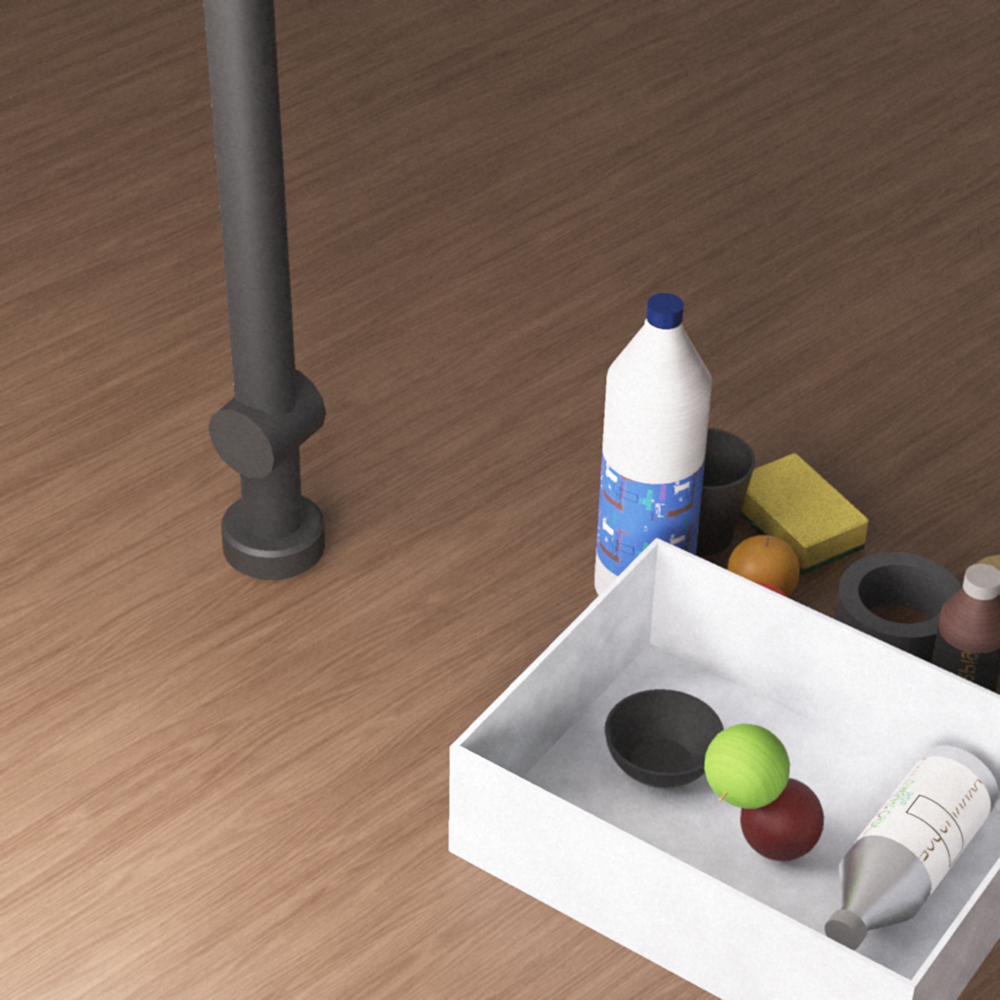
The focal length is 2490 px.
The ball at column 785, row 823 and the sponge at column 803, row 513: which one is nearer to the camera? The ball
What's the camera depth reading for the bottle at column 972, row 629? ~2.04 m
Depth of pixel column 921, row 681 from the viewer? ~2.01 m
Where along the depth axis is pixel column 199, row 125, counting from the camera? ~2.81 m
